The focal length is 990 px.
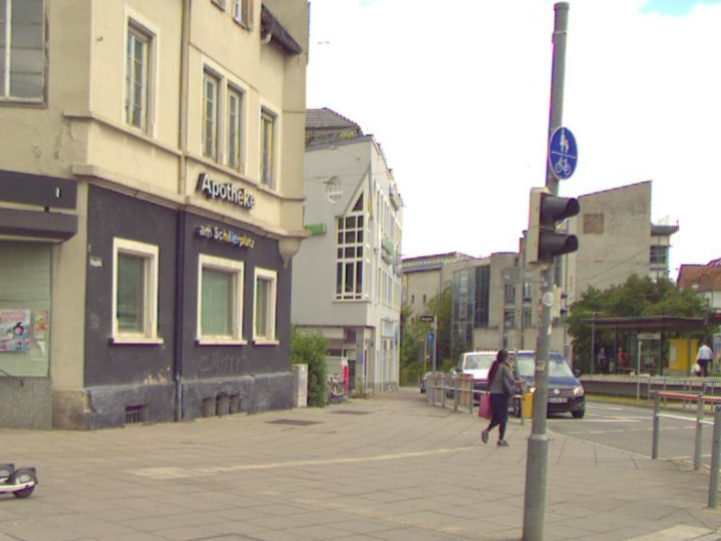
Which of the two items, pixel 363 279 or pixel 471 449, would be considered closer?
pixel 471 449

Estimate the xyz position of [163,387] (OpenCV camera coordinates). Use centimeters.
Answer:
(-379, 215, 1863)

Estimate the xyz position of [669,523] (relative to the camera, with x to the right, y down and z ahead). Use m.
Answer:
(2.71, 2.19, 9.38)

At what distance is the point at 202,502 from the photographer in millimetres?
9108

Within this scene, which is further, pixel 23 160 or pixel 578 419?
pixel 578 419

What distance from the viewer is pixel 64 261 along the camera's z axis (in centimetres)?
1587

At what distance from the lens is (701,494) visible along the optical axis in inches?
420

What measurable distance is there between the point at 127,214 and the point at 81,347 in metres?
2.69

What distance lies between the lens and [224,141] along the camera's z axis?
2162 cm

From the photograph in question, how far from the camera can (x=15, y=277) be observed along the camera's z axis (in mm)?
15424

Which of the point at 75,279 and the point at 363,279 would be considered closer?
the point at 75,279

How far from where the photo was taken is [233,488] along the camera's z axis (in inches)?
403

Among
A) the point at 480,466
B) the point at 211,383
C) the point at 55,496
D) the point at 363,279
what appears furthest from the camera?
the point at 363,279

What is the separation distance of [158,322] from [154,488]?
887 centimetres

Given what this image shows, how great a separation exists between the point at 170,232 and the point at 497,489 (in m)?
10.2

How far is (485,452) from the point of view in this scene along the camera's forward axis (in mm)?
15129

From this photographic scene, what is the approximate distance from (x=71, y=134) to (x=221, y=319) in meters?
7.09

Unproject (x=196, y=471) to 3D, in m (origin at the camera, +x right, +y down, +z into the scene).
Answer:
(-1.92, 2.27, 11.40)

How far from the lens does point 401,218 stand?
60217 mm

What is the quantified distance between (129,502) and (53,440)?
5.17m

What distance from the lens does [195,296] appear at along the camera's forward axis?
65.7 ft

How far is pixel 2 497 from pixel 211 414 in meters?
11.8

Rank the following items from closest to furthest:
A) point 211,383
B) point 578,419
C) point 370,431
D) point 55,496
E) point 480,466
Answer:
point 55,496 < point 480,466 < point 370,431 < point 211,383 < point 578,419
